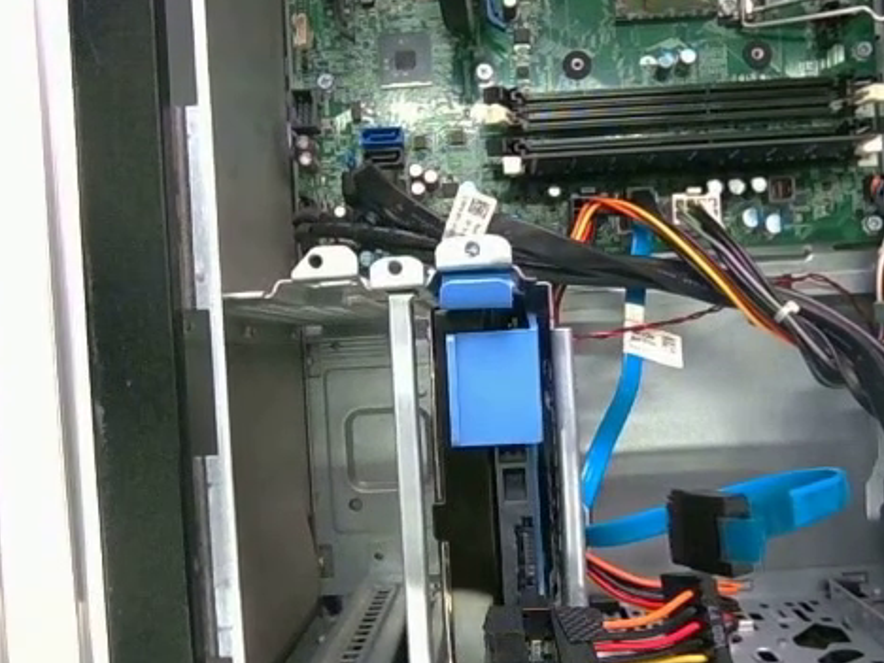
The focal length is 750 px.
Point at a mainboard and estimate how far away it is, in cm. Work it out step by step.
Position in the image: (539, 48)
Edges: (289, 62), (877, 71)
Size in the image = √((877 - 289)² + (71 - 62)²) = 588 px
Physical size ≈ 24.5 cm
Distance from the camera = focal length · physical size / size in the image = 750 · 24.5 / 588 = 31.2 cm
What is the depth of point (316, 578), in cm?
31.4
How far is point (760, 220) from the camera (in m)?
0.309
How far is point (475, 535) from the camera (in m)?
0.177
